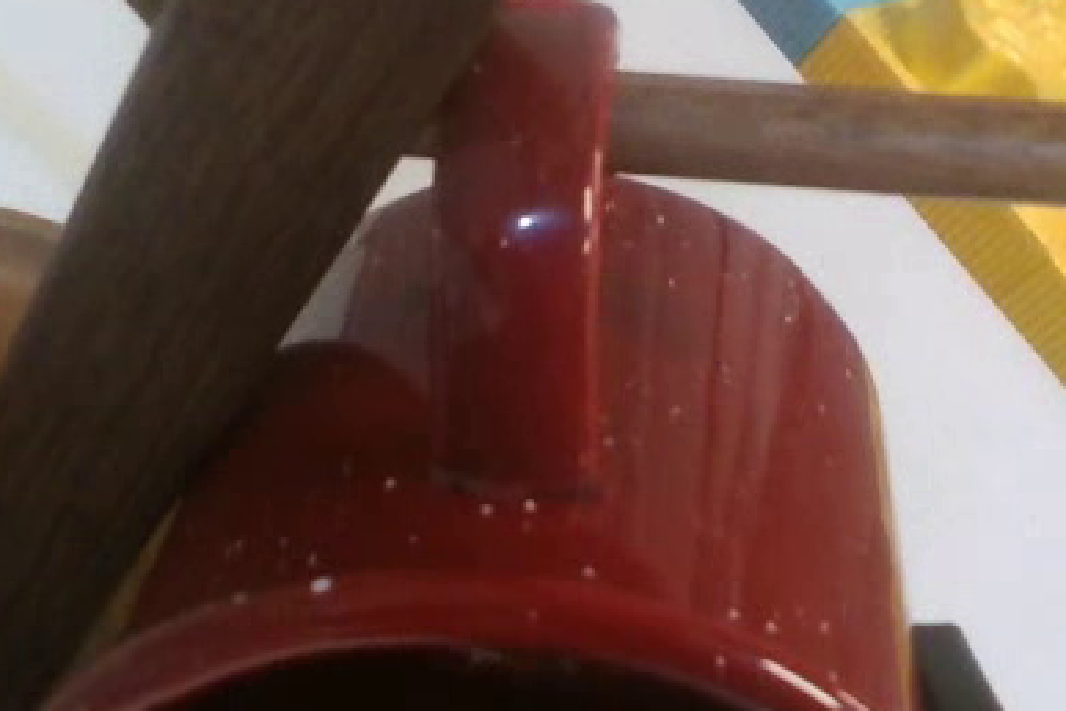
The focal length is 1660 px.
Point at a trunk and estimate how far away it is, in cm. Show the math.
Position in the image: (252, 202)
Edge pixels: (104, 143), (323, 275)
Span in the image = sqrt((323 - 104)^2 + (275 - 143)^2) = 256 px
Physical span: about 2.3 cm
Distance = focal length * physical span / span in the image = 1660 * 2.3 / 256 = 14.9 cm
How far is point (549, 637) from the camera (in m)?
0.125
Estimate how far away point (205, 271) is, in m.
0.158
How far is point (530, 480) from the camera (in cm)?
13.6
